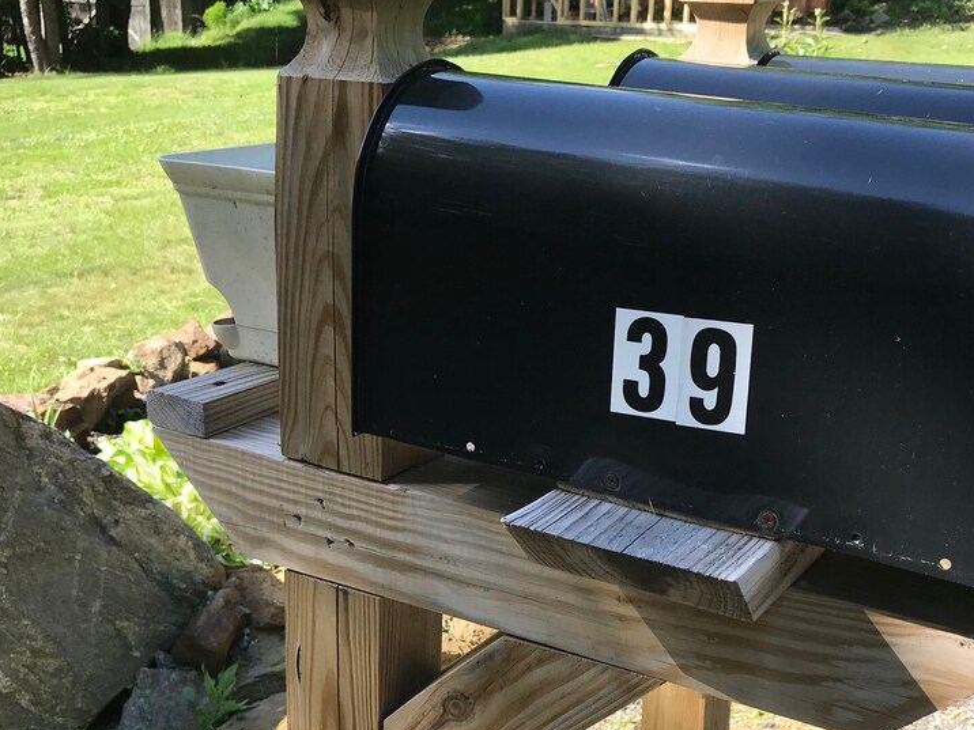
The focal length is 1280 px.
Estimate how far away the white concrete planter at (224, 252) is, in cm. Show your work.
Opposite edges: (231, 146), (234, 359)
Real size ~ 24.7 cm
Apparent size = sqrt((234 - 231)**2 + (359 - 146)**2) = 213 px
Depth = focal length * real size / apparent size = 1280 * 24.7 / 213 = 148.4 cm
